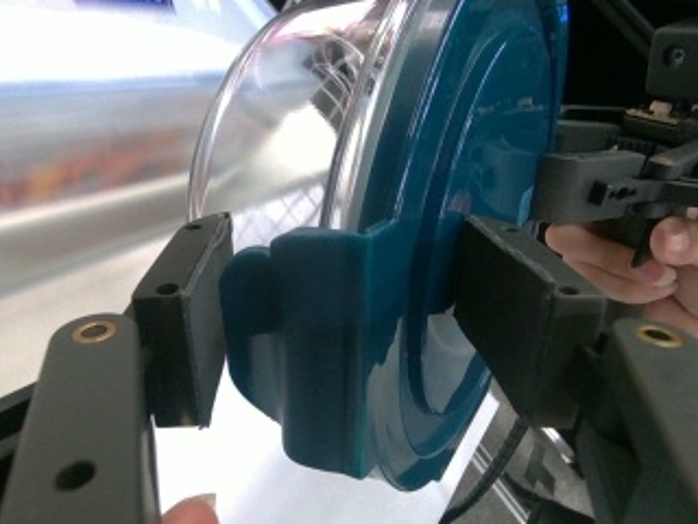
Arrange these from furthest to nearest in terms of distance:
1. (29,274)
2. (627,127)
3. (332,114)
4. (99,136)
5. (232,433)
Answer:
(99,136) → (232,433) → (29,274) → (627,127) → (332,114)

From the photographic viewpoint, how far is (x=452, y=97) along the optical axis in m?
0.10

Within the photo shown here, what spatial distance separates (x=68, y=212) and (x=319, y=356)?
38.7cm

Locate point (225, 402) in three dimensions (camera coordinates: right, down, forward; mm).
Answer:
(-107, 122, 403)

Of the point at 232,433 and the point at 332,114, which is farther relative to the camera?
the point at 232,433

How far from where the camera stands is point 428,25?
9.1 centimetres

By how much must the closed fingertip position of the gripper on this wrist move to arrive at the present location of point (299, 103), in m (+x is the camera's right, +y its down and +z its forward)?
(-0.010, -0.037, 0.016)

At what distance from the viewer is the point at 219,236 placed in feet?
0.32

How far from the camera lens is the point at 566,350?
83mm

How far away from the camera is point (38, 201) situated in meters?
0.38

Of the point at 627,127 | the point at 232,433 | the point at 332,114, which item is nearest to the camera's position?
the point at 332,114

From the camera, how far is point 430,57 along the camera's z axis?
0.292 ft

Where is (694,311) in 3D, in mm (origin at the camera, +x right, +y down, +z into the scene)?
(172, 25, 248)

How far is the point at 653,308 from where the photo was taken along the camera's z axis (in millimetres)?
254

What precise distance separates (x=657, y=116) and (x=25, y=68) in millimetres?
529

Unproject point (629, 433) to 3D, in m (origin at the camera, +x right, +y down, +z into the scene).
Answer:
(0.037, 0.023, 0.066)

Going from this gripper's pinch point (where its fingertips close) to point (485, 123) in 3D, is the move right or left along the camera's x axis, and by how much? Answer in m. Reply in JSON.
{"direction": "right", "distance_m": 0.036}

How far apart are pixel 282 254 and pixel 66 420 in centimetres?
4.3

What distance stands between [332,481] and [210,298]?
386 mm

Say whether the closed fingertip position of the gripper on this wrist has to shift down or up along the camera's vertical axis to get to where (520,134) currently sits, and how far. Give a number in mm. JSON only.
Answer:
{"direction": "up", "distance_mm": 36}

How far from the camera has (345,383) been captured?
9.2 cm

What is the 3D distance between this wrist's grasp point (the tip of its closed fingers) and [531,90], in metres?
0.08

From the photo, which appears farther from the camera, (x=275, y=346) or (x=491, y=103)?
(x=491, y=103)

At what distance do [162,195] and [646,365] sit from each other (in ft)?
1.54

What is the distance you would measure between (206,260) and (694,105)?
9.22 inches

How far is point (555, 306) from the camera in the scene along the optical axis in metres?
0.08

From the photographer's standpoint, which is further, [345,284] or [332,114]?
[332,114]
